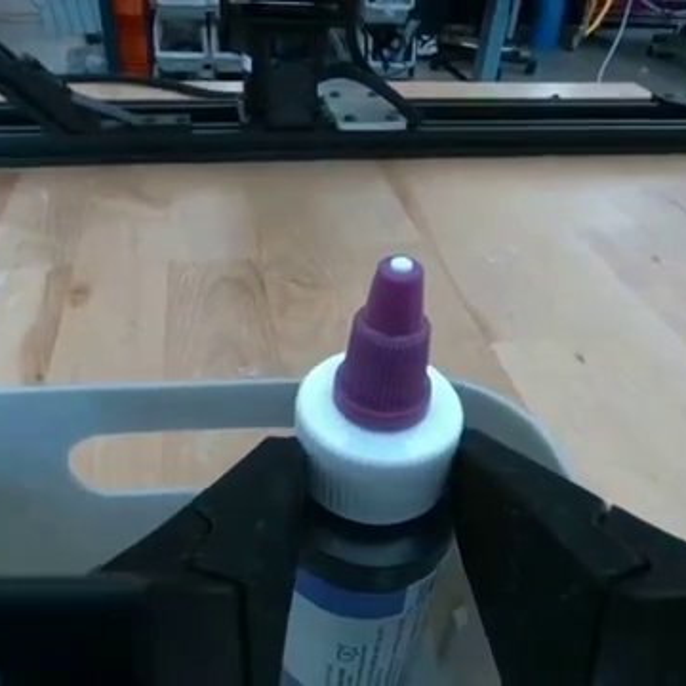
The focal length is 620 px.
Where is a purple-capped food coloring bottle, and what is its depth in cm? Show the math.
Pixel: (376, 412)
Edges: (309, 468), (446, 475)
Apparent size = √((446 - 309)² + (475 - 468)²) = 137 px
Actual size ≈ 2.1 cm
Depth = focal length × actual size / apparent size = 620 × 2.1 / 137 = 9.5 cm
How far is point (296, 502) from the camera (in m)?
0.088
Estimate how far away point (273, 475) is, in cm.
8.5
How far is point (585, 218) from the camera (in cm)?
37.9
